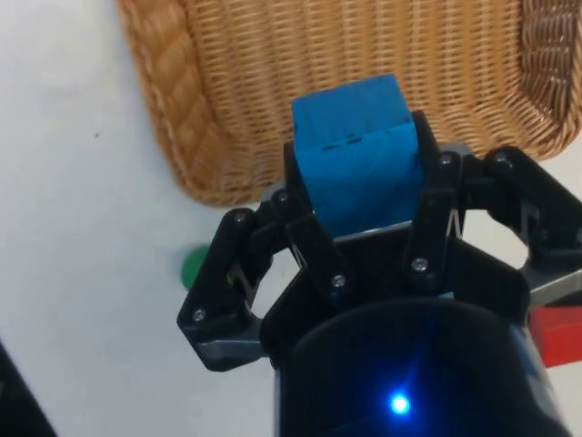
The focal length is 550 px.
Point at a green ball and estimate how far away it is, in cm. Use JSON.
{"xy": [191, 259], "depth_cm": 47.7}
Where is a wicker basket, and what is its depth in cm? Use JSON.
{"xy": [492, 67], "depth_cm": 42.2}
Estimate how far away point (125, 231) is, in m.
0.493
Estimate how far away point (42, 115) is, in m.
0.441
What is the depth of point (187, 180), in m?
0.404
